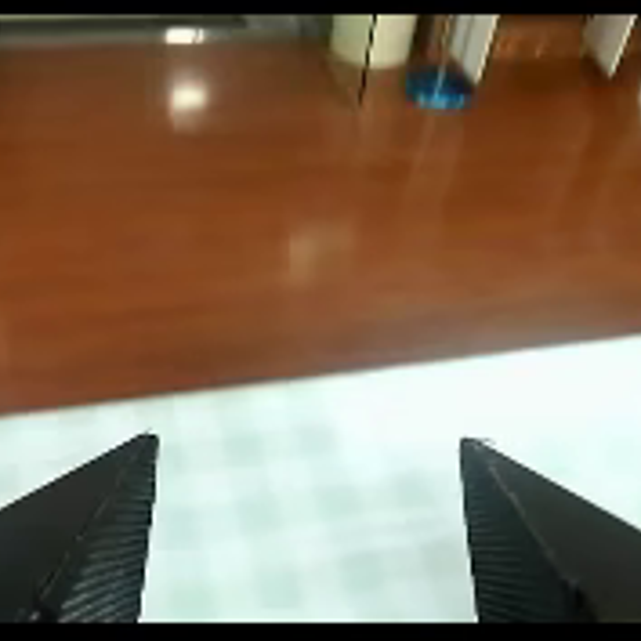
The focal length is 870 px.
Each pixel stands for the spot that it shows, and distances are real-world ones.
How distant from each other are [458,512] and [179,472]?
0.270 meters

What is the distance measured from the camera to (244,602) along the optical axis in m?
0.746

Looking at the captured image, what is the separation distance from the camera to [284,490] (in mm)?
830

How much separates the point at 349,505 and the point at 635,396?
0.357 metres

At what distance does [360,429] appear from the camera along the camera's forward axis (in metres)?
0.890

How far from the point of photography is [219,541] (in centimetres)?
78.5

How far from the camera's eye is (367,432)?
34.90 inches

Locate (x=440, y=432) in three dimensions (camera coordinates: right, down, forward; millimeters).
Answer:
(123, 116, 896)

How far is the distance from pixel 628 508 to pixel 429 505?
0.658 feet

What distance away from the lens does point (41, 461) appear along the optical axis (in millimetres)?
828

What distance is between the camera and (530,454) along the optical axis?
2.915ft

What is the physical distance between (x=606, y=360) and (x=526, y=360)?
0.094 metres

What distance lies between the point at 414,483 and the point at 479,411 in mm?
123

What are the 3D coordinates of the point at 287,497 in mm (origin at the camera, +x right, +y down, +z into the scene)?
(-31, 169, 825)

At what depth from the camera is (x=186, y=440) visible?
0.859m

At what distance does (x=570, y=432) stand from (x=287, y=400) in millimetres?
299

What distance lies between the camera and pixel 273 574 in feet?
2.521

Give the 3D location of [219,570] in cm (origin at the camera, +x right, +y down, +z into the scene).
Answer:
(-8.9, 22.1, 76.5)
